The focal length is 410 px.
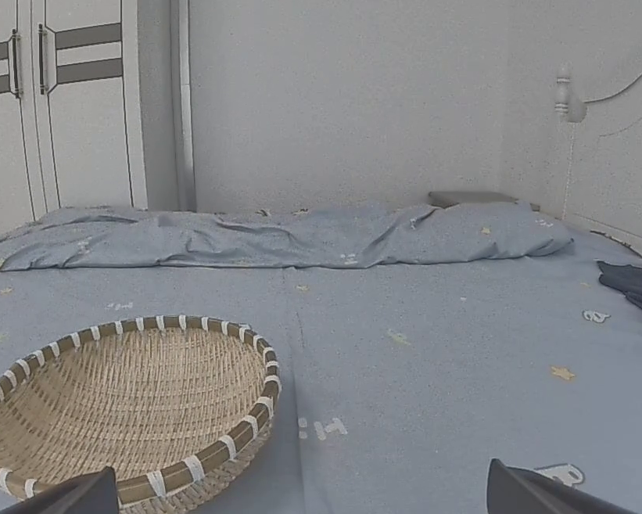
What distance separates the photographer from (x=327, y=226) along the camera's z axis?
3.192 feet

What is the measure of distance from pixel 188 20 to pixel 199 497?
187.6 centimetres

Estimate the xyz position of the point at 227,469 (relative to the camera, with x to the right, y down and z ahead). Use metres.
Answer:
(-0.064, 0.148, 0.259)

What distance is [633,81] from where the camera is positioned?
3.386ft

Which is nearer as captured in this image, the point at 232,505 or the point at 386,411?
the point at 232,505

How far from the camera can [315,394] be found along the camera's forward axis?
0.436 metres

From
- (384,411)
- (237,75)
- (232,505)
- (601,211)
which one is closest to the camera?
(232,505)

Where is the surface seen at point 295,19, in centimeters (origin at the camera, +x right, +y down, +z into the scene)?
(-10.4, -105.9, 166.9)

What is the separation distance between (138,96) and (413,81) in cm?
122.2

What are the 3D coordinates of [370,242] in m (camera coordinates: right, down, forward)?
(0.111, -0.032, 0.909)

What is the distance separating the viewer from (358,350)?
534 mm

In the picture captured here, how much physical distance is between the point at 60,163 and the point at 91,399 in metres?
1.173

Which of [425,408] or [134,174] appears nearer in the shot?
[425,408]

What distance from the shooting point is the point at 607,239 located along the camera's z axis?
3.682 ft

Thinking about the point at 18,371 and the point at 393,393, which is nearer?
the point at 18,371

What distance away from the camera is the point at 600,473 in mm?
307

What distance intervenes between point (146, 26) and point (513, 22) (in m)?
1.629

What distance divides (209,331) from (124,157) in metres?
1.065

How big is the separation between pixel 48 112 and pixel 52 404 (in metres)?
1.237

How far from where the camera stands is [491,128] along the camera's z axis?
6.294 ft

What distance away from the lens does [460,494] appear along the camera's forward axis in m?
0.303

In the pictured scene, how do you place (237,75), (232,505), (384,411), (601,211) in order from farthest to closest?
(237,75), (601,211), (384,411), (232,505)

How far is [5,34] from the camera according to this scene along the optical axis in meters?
1.069
